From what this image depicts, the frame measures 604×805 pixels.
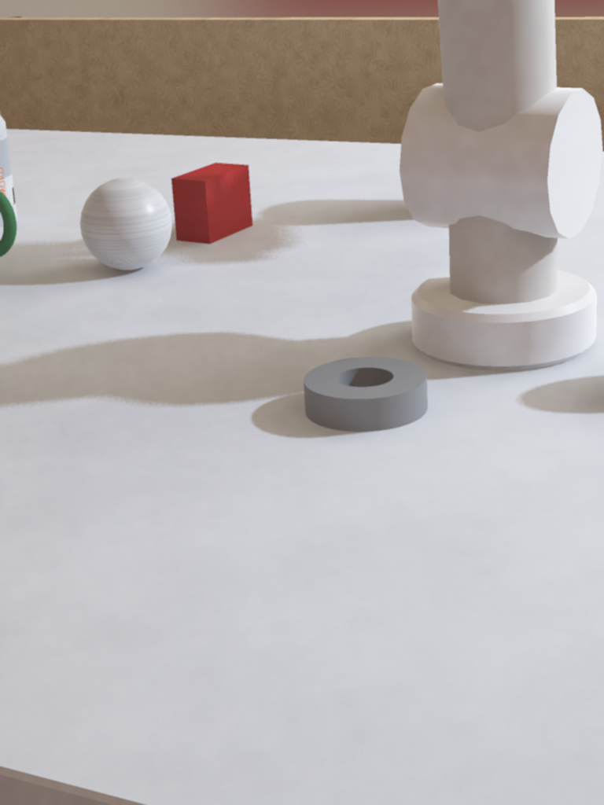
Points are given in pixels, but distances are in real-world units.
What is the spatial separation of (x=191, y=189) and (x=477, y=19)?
412mm

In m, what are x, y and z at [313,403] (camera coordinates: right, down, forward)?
(0.006, 0.001, 0.814)

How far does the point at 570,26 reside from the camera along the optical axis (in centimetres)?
158.9

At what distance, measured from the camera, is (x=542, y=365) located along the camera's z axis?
881mm

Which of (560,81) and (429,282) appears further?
(560,81)

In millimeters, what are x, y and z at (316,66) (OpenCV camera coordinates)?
(17, -393, 1736)

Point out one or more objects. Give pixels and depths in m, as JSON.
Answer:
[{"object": "ball", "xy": [126, 223], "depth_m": 1.096}]

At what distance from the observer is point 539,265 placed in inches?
34.85

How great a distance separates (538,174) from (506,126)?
0.114 feet

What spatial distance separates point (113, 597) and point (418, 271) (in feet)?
1.680

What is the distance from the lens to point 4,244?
3.669 feet

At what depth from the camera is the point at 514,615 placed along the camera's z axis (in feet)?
1.992

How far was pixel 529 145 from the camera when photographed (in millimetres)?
835

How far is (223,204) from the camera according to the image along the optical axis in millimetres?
1207

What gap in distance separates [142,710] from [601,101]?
1.199 meters

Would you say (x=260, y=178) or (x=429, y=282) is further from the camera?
(x=260, y=178)

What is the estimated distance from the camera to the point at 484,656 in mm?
578

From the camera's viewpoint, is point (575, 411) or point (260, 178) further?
point (260, 178)
